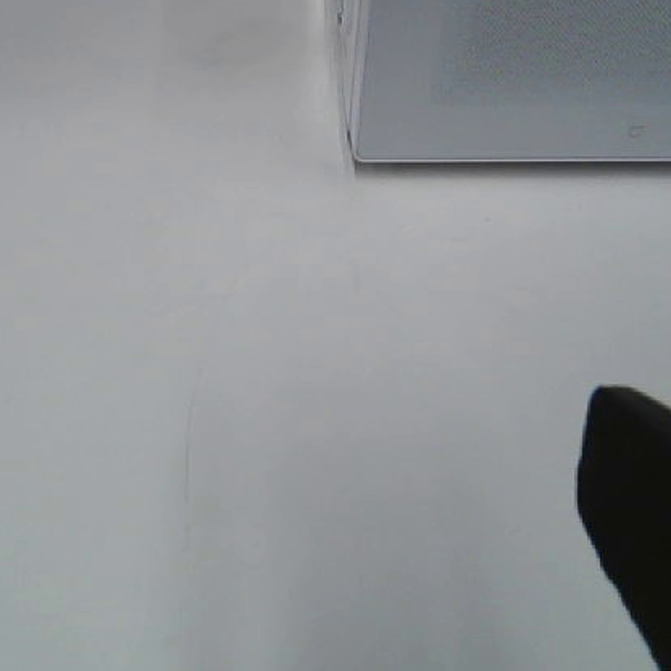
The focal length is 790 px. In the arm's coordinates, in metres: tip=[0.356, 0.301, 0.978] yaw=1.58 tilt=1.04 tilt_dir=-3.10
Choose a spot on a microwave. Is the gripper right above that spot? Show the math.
Microwave: at (489, 50)
Where the gripper would land: below the image
Error right in the image ≈ 0.123 m
Error up in the image ≈ 0.346 m
Image right, in the arm's axes = (cos(yaw), sin(yaw)) = (cos(1.58), sin(1.58)) = (-0.009, 1.000)
Image up, in the arm's axes = (-sin(yaw), cos(yaw)) = (-1.000, -0.009)
Move = error right × image right + error up × image up = 0.123 × (-0.009, 1.000) + 0.346 × (-1.000, -0.009) = (-0.347, 0.120) m
Goal = tip + move = (0.356, 0.301) + (-0.347, 0.120) = (0.009, 0.421) m
Distance to move = √((-0.347)² + 0.120²) = 0.367 m
Lined up (within 0.02 m)? 0.367 ≥ 0.02, so no
